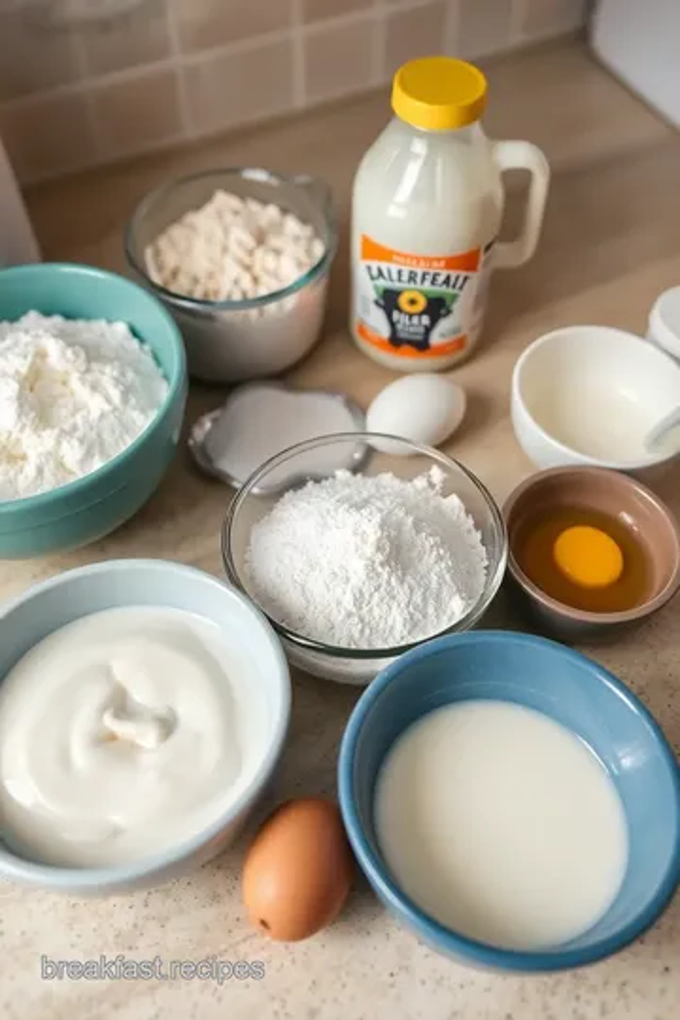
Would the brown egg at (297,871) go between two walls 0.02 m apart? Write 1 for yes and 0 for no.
0
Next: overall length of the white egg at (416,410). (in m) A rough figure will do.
0.05 m
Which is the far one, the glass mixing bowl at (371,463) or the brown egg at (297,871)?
the glass mixing bowl
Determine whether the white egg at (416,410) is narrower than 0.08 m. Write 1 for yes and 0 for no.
1
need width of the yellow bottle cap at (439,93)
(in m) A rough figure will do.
0.04 m
